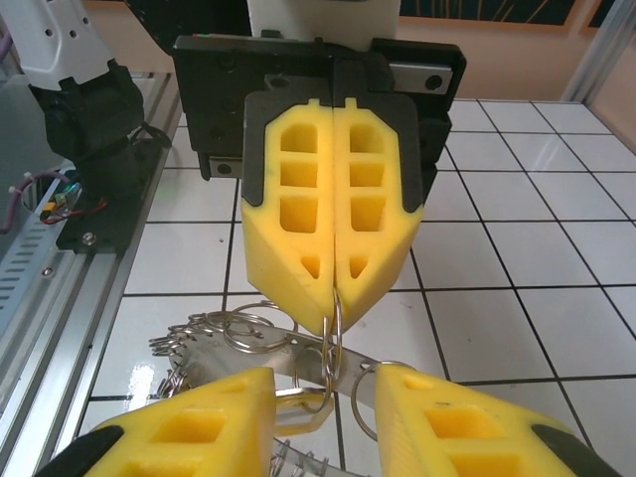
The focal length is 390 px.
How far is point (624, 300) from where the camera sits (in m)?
0.410

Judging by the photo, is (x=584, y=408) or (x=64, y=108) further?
(x=64, y=108)

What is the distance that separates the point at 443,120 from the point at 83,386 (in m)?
0.334

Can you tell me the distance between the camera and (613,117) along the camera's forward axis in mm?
693

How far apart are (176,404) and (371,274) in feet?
0.177

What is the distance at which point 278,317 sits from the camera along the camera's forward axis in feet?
1.216

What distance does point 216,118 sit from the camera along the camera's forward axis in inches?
5.60

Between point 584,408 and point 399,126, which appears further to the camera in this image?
point 584,408

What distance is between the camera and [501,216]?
0.489m

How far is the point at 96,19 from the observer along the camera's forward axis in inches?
24.15

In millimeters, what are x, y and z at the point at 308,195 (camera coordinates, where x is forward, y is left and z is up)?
(106, 2, 13)

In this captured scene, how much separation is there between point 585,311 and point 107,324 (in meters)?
0.468

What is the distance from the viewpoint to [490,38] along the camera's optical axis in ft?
2.204

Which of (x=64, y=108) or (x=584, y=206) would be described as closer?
(x=64, y=108)

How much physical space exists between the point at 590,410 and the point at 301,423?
1.076 ft

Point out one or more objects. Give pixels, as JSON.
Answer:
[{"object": "keyring", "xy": [336, 315]}, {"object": "keys", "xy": [214, 337]}]

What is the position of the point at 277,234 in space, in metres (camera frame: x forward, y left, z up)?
(0.102, 0.010, 0.002)

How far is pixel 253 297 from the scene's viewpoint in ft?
1.263
